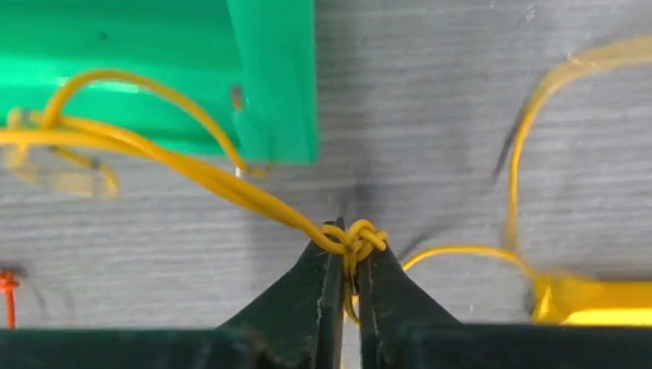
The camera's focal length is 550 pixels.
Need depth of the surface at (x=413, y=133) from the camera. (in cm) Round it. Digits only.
15
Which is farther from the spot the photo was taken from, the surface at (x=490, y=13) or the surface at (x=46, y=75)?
surface at (x=490, y=13)
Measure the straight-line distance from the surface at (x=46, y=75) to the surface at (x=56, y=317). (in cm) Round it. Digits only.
10
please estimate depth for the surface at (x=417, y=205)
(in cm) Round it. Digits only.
16
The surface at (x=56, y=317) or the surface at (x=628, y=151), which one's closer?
surface at (x=628, y=151)
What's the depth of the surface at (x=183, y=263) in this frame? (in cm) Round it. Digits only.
17
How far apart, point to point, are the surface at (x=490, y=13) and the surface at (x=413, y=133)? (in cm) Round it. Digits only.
4
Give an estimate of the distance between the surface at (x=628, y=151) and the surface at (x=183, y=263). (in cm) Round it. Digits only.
13
